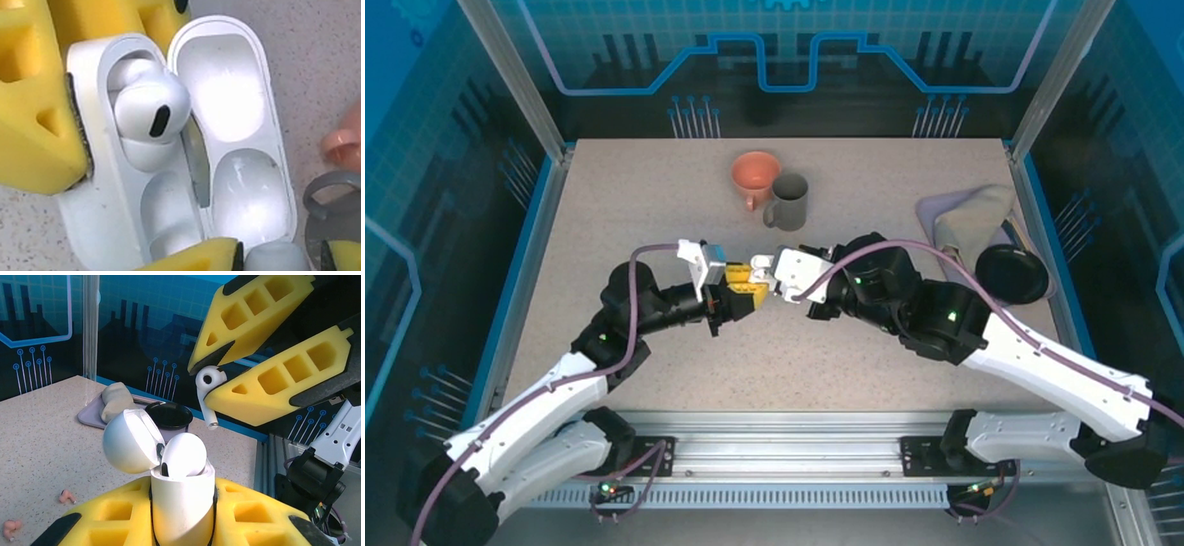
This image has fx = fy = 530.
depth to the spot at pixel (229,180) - 11.0cm.
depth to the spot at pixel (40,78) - 9.7cm.
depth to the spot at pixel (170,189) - 10.9cm.
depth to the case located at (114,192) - 10.2cm.
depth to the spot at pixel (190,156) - 11.2cm.
